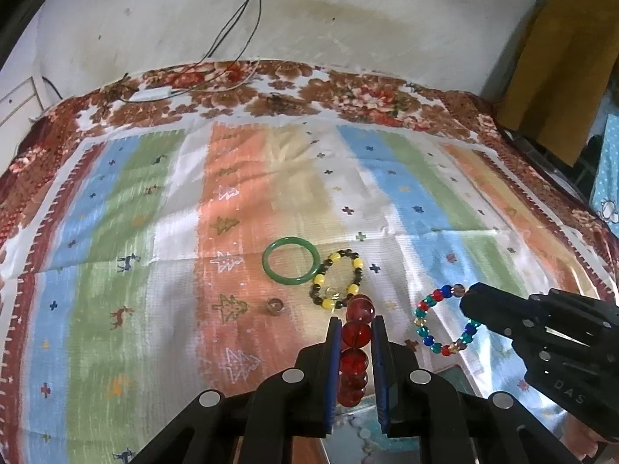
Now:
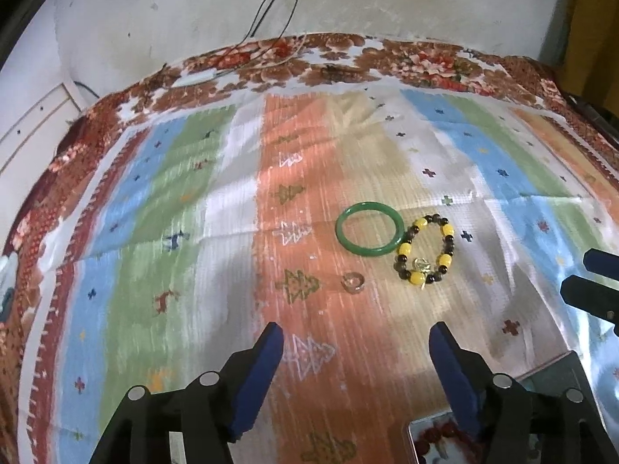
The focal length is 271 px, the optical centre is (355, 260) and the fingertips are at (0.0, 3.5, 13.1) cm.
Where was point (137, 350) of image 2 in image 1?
[98, 359]
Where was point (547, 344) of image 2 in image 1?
[445, 361]
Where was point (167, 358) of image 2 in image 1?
[124, 367]
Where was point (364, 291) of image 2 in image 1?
[283, 314]
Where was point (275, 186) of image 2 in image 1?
[214, 217]
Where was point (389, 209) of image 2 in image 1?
[308, 244]
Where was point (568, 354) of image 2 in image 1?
[452, 367]
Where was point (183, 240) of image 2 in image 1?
[135, 262]
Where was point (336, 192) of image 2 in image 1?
[265, 226]
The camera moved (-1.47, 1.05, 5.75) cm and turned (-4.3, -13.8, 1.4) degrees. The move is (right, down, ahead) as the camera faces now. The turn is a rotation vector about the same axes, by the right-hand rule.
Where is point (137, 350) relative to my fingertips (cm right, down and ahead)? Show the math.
Same point in image 1: (98, 359)
Lens distortion: too large to triangulate
Depth ≈ 18.8 cm
Right of the camera ≈ -21.2 cm
Down from the camera ≈ 8.8 cm
Offset = (right, down, depth) - fingertips = (-21.2, 8.8, 18.8) - (0.0, 3.5, 13.1) = (-21.2, 5.3, 5.7) cm
Between the fingers? no
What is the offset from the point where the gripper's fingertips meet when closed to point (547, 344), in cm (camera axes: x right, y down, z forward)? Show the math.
Same point in image 1: (445, 361)
Lens distortion: too large to triangulate
Depth ≈ 21.4 cm
Right of the camera ≈ 19.5 cm
Down from the camera ≈ 8.6 cm
Offset = (right, down, depth) - fingertips = (19.5, 8.6, 21.4) - (0.0, 3.5, 13.1) = (19.5, 5.1, 8.3) cm
Between the fingers? no
